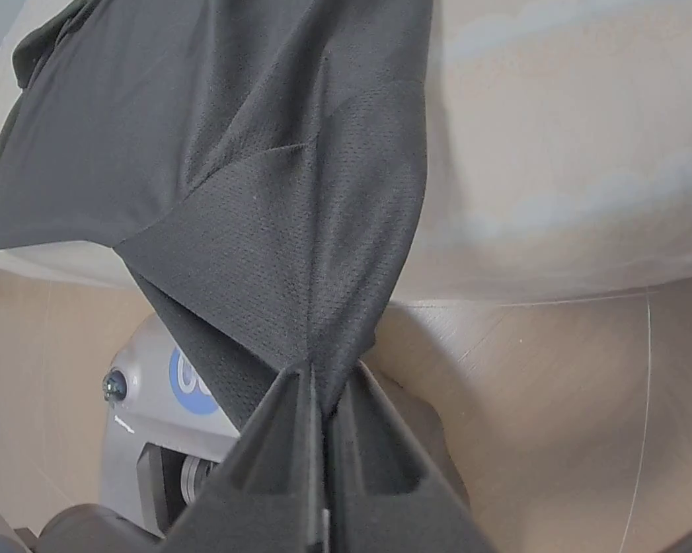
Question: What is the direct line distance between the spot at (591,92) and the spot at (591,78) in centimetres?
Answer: 0.6 cm

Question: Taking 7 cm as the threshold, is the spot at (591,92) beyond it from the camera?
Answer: yes

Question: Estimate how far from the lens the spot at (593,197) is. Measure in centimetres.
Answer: 10.8 cm

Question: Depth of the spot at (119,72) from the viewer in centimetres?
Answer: 20.3 cm

